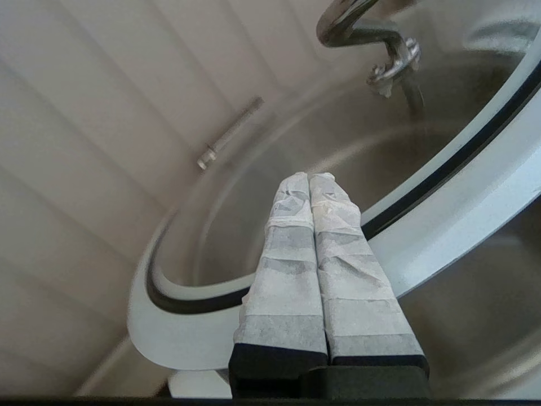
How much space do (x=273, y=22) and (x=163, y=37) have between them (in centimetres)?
15.0

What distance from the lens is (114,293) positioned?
1.508ft

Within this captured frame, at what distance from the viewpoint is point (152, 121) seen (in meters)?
0.436

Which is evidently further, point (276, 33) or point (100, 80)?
point (276, 33)

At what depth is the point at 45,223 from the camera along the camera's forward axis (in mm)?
401

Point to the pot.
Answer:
(537, 270)

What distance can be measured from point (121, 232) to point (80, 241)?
0.046 m

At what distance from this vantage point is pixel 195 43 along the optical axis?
1.443 feet

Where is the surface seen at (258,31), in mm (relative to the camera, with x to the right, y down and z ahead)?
(-16, -223, 476)

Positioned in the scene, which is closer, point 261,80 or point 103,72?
point 103,72

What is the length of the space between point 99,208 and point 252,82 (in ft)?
0.823

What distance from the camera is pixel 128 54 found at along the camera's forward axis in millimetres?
405

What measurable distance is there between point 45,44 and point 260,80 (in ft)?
0.811

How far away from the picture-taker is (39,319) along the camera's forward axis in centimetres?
41.9

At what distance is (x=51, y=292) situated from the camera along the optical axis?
16.51 inches

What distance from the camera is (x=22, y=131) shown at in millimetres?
369

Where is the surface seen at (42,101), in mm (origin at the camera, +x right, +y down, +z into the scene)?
(-231, -103, 372)

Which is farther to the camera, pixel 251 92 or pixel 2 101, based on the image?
pixel 251 92
